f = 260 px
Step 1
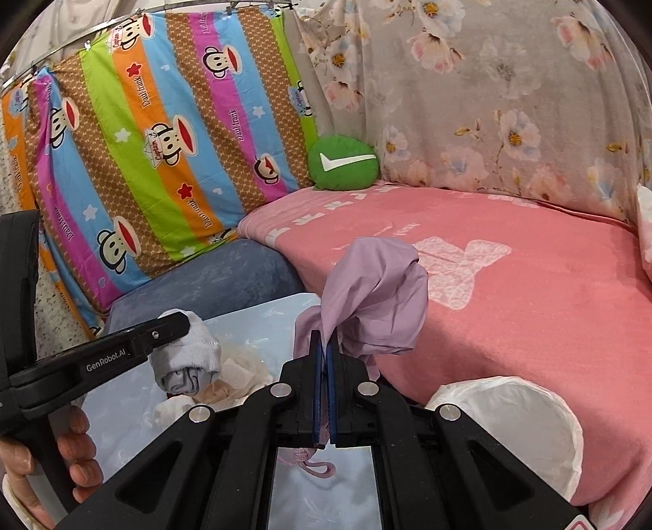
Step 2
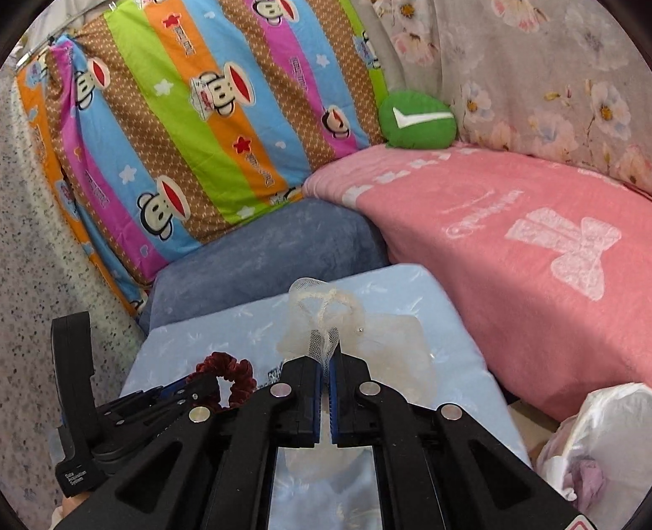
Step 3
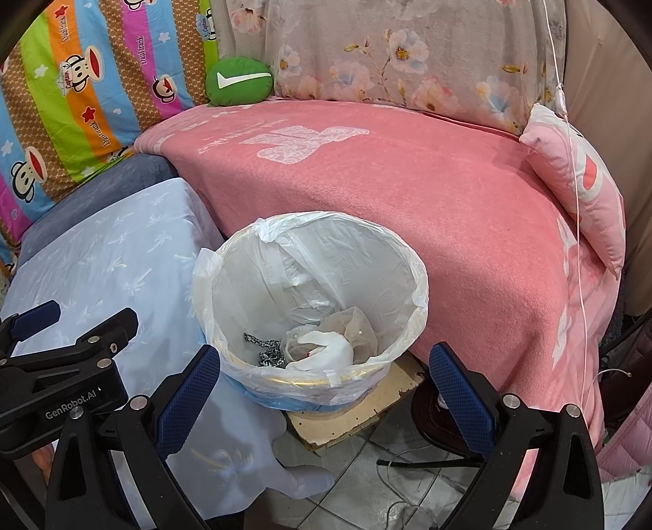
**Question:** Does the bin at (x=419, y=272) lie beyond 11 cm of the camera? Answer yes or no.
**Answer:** yes

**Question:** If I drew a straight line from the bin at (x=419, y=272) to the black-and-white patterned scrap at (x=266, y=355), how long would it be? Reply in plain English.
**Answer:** The black-and-white patterned scrap at (x=266, y=355) lies at a distance from the bin at (x=419, y=272) of about 25.5 cm.

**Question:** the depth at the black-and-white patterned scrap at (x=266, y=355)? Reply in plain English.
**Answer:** The distance from the camera to the black-and-white patterned scrap at (x=266, y=355) is 37.3 cm.

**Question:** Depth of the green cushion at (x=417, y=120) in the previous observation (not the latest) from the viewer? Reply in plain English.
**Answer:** The estimated depth of the green cushion at (x=417, y=120) in the previous observation (not the latest) from the camera is 94.6 cm.

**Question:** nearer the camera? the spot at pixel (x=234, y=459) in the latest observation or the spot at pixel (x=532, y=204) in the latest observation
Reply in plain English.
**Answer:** Weighing the spot at pixel (x=234, y=459) in the latest observation against the spot at pixel (x=532, y=204) in the latest observation for camera distance, the nearer is the spot at pixel (x=234, y=459) in the latest observation.

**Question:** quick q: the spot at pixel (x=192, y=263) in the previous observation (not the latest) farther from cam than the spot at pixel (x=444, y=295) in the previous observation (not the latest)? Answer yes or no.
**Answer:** yes

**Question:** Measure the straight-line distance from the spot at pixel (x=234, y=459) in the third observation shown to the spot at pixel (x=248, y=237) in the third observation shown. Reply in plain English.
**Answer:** distance from the spot at pixel (x=234, y=459) in the third observation shown to the spot at pixel (x=248, y=237) in the third observation shown is roughly 26.2 cm

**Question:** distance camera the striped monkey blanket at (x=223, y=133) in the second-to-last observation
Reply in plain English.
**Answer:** Measured from the camera, the striped monkey blanket at (x=223, y=133) in the second-to-last observation is 75.7 cm away.

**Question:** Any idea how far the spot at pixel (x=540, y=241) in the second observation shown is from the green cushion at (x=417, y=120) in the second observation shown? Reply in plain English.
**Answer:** The vector from the spot at pixel (x=540, y=241) in the second observation shown to the green cushion at (x=417, y=120) in the second observation shown has a length of 84.6 cm.

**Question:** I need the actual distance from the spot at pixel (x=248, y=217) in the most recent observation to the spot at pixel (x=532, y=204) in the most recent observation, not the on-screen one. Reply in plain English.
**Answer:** From the spot at pixel (x=248, y=217) in the most recent observation to the spot at pixel (x=532, y=204) in the most recent observation it is 55.2 cm.

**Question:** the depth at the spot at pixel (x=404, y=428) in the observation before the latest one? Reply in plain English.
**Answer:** Looking through the camera, the spot at pixel (x=404, y=428) in the observation before the latest one is about 5.9 cm away.

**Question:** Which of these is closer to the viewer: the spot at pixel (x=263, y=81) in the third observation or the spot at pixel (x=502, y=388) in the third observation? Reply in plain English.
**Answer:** Of the spot at pixel (x=263, y=81) in the third observation and the spot at pixel (x=502, y=388) in the third observation, the camera is closer to the spot at pixel (x=502, y=388) in the third observation.

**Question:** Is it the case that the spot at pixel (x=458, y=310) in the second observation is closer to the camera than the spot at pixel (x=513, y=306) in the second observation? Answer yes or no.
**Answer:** no

